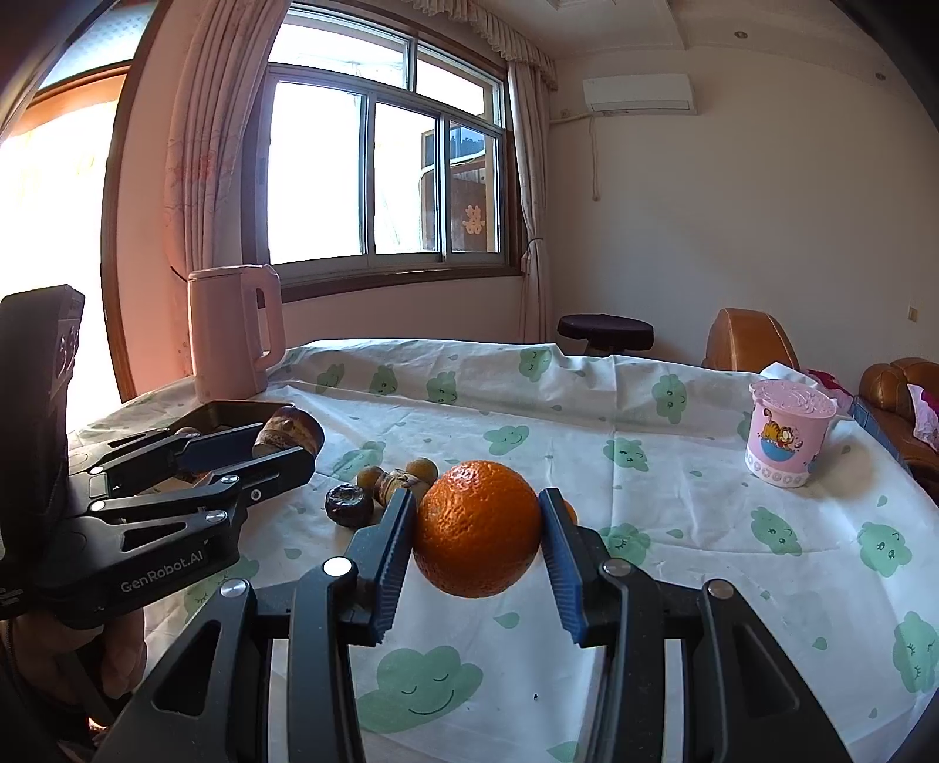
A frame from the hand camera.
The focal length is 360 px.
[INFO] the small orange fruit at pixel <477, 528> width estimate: 1.5 in.
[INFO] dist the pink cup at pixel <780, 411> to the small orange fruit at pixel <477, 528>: 12.2 in.
